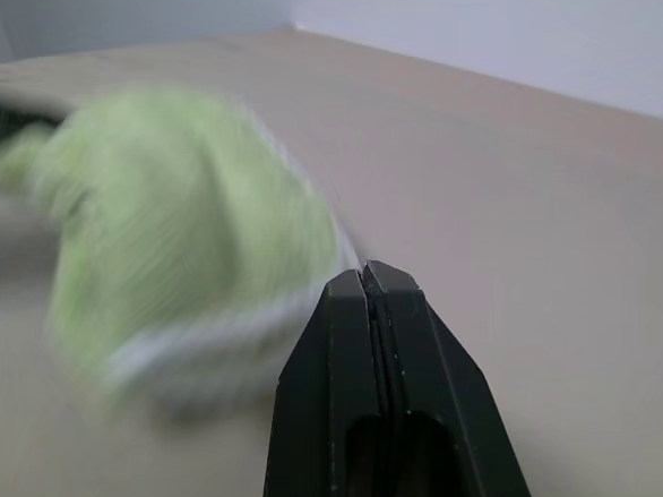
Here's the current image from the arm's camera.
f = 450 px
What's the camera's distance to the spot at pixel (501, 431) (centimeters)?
About 6.0 cm.
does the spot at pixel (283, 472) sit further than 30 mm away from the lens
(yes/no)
Yes.
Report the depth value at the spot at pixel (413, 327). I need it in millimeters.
About 70 mm.
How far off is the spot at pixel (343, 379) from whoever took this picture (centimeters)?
About 6.2 cm.
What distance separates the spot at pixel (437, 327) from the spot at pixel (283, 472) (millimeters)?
About 32 mm.
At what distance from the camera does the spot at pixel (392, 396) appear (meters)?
About 0.062 m.
